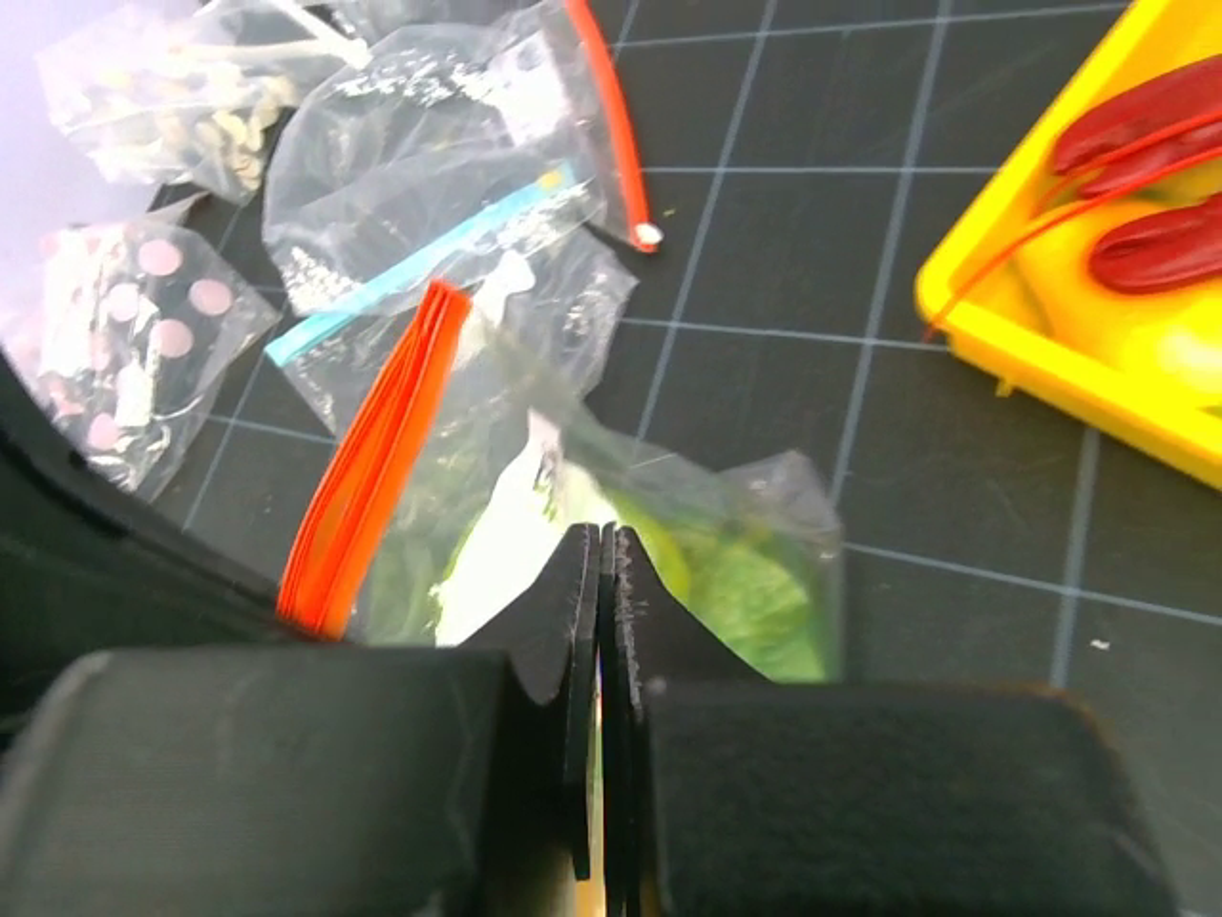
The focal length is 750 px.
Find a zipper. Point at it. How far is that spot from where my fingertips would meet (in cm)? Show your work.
Where the fingertips would meet: at (600, 548), depth ≈ 14.9 cm
Zipper: at (367, 476), depth ≈ 16.6 cm
Forward = object depth − fingertip depth = 16.6 − 14.9 = 1.7 cm
Right of the fingertips ≈ -5.2 cm
Down from the fingertips ≈ -1.4 cm
Distance = √(forward² + right² + down²) = √(1.7² + (-5.2)² + (-1.4)²) = 5.6 cm
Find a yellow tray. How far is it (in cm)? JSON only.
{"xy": [1159, 37], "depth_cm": 33.2}
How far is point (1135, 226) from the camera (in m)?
0.28
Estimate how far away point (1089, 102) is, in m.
0.32
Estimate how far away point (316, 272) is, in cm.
46.0
